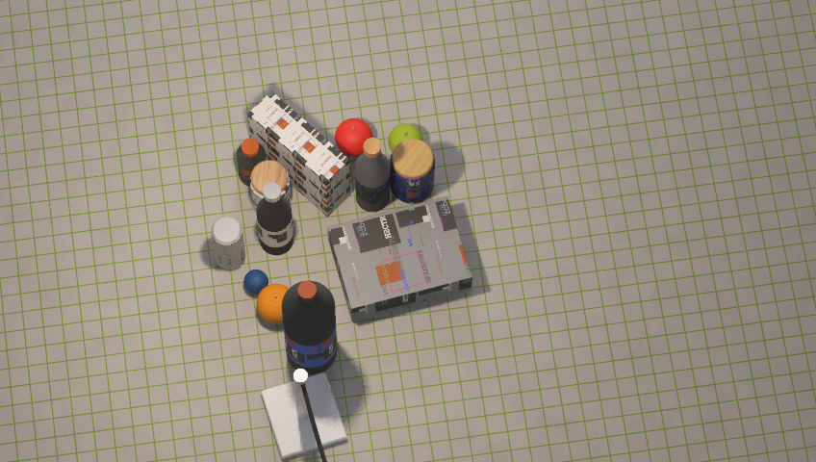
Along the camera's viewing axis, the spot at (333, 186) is 4.8 metres out.
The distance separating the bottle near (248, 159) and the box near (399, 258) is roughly 0.3 metres.
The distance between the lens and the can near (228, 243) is 4.8 metres.
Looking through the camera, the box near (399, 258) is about 4.8 metres away.
